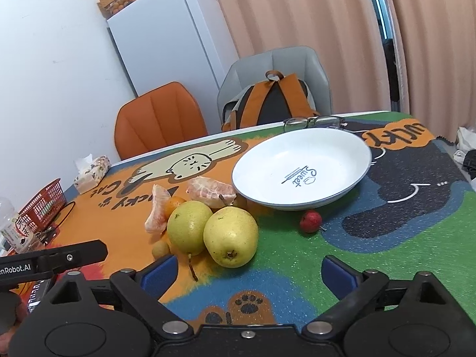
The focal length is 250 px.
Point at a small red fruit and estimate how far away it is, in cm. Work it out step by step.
Position in the image: (311, 220)
Opposite edges: (305, 232), (316, 211)
Size in pixels = √((316 − 305)² + (232 − 211)²) = 24 px
Real size ≈ 2.7 cm
Depth = focal length × real size / size in pixels = 250 × 2.7 / 24 = 28.1 cm
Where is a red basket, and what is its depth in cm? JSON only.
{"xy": [39, 212], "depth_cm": 55.3}
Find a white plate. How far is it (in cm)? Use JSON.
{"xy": [300, 169], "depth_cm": 38.5}
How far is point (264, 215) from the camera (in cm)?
33.3
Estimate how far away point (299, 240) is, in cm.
28.0
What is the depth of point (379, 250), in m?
0.231
